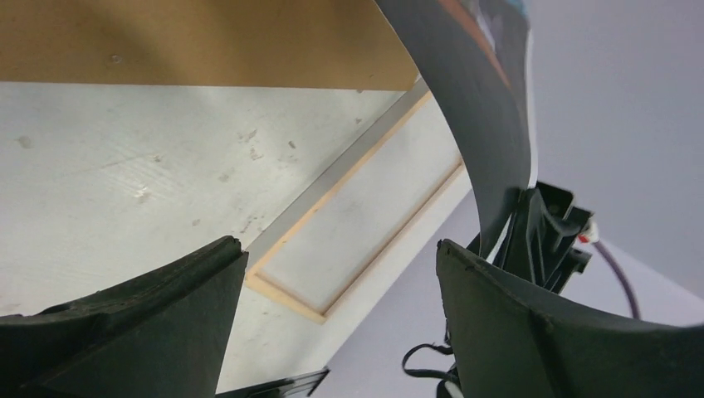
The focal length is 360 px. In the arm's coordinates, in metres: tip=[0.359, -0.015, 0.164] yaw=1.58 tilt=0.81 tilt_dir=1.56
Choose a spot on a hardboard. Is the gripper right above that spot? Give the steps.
Hardboard: pixel (267, 43)
Where the gripper would land: (157, 91)
Gap right in the picture ~ 0.082 m
Gap up in the picture ~ 0.000 m
Picture right, in the arm's axes = (cos(yaw), sin(yaw)) = (cos(1.58), sin(1.58)) = (-0.009, 1.000)
Picture up, in the arm's axes = (-sin(yaw), cos(yaw)) = (-1.000, -0.009)
Move = gap right * picture right + gap up * picture up = 0.082 * (-0.009, 1.000) + 0.000 * (-1.000, -0.009) = (-0.001, 0.082) m
New position = tip + move = (0.359, -0.015) + (-0.001, 0.082) = (0.358, 0.067) m
Length of the move = sqrt((-0.001)**2 + 0.082**2) = 0.082 m
Lined up (within 0.02 m)? 0.082 >= 0.02, so no
